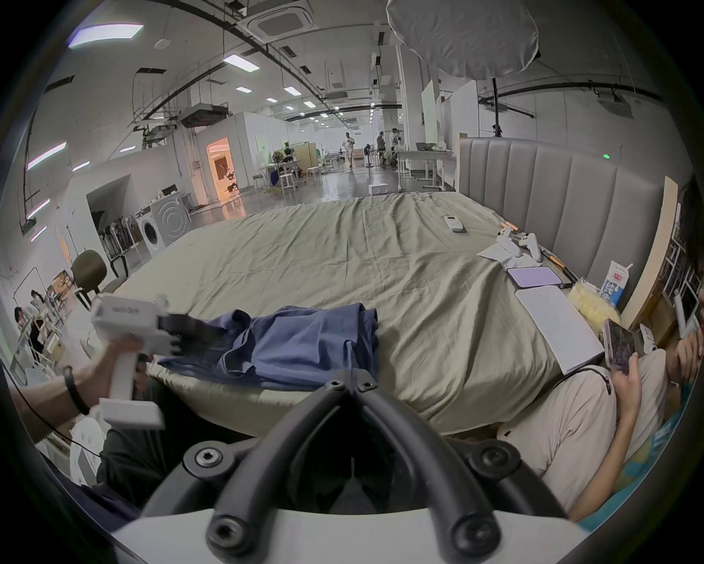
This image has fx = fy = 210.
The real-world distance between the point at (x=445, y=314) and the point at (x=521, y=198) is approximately 0.63 m.
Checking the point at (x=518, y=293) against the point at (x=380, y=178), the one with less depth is the point at (x=518, y=293).
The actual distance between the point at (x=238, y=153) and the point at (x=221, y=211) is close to 2.62 m.
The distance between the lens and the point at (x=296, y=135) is 5.88 m.
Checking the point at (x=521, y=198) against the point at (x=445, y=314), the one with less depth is the point at (x=445, y=314).
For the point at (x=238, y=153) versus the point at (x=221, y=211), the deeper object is the point at (x=238, y=153).
